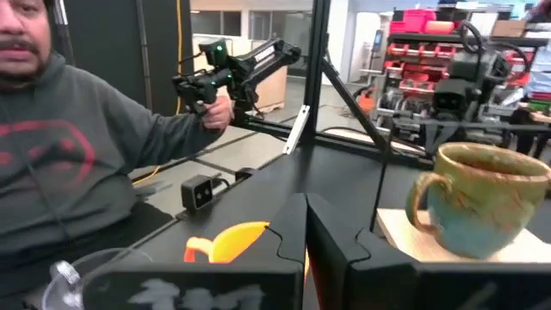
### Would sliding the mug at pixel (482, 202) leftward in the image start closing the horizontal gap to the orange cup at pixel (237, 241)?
yes

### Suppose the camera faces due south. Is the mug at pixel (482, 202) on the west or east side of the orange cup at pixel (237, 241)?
west

